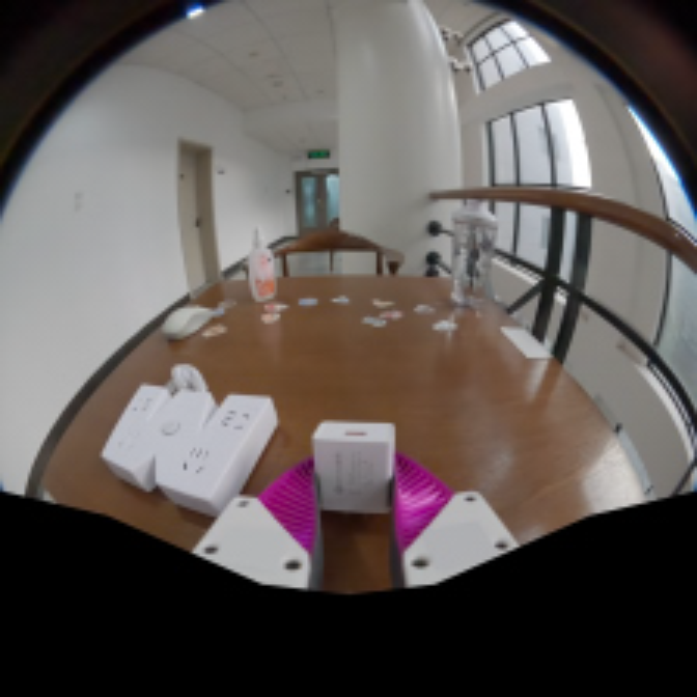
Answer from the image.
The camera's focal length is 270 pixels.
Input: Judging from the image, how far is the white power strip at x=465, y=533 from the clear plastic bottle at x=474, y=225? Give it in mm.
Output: 455 mm
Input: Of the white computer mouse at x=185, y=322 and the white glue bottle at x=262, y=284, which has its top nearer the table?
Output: the white computer mouse
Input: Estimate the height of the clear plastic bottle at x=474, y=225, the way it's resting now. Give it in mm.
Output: 193 mm
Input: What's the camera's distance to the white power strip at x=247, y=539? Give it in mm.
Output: 69 mm
